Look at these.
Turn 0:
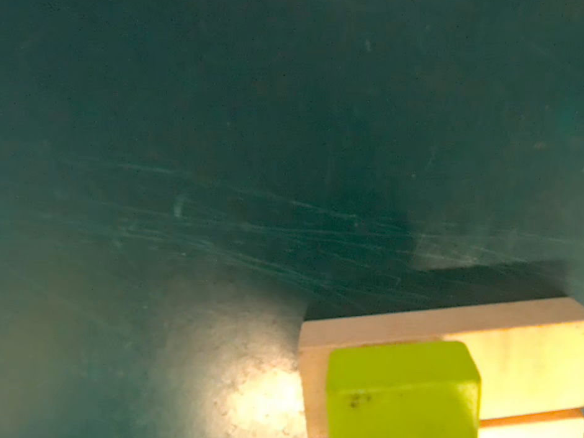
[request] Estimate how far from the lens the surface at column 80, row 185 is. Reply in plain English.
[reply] About 10.9 centimetres from the camera.
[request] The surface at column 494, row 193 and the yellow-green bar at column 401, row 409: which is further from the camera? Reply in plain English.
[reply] The surface at column 494, row 193 is the more distant one.
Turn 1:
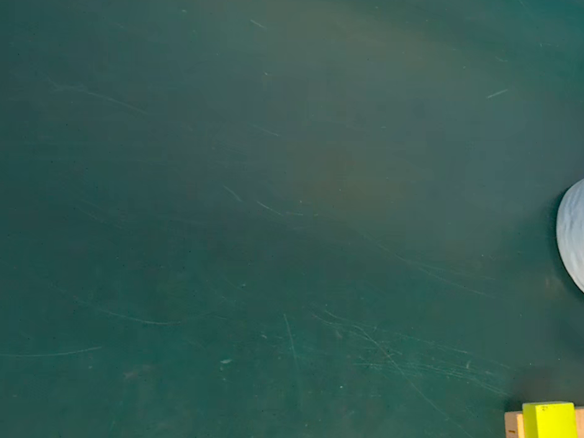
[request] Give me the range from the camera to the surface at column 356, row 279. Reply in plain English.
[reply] 25.9 centimetres.
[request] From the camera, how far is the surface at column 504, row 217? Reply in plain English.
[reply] 28.3 centimetres.
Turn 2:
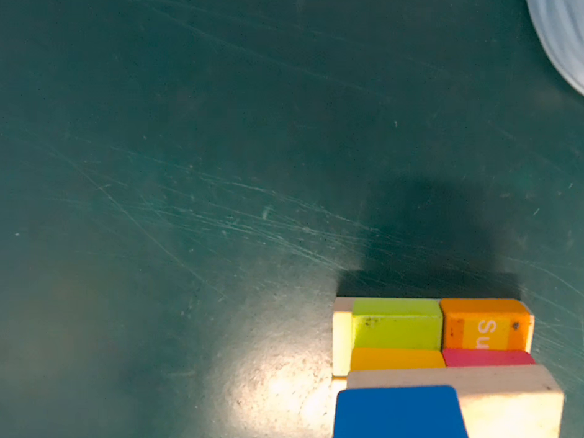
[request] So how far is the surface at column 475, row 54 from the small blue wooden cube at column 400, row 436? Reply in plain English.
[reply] ~11.5 centimetres
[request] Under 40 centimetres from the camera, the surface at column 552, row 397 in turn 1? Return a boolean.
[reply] True
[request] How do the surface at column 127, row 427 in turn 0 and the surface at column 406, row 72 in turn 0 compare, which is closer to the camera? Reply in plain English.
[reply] The surface at column 406, row 72 in turn 0 is closer to the camera.
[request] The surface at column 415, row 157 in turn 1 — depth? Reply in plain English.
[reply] That's 28.8 centimetres.
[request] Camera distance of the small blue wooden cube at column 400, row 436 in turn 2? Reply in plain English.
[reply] Estimated at 8.9 centimetres.
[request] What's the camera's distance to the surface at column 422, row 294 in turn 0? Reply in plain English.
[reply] Looks like 10.6 centimetres.
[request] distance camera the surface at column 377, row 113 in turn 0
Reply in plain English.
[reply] 9.8 centimetres, roughly.
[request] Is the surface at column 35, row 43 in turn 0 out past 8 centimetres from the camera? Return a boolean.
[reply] True
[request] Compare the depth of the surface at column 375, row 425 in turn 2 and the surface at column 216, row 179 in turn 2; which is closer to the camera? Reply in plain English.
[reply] The closer one is the surface at column 375, row 425 in turn 2.
